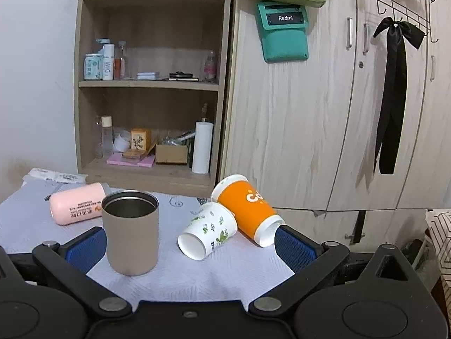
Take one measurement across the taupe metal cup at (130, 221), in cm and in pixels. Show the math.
Physical size ~ 12.1 cm
Endpoints: (130, 190), (130, 276)
Apparent size = 276 - 190 = 86 px
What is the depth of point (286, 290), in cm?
6.1
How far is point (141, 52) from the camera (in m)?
0.985
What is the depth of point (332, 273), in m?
0.068
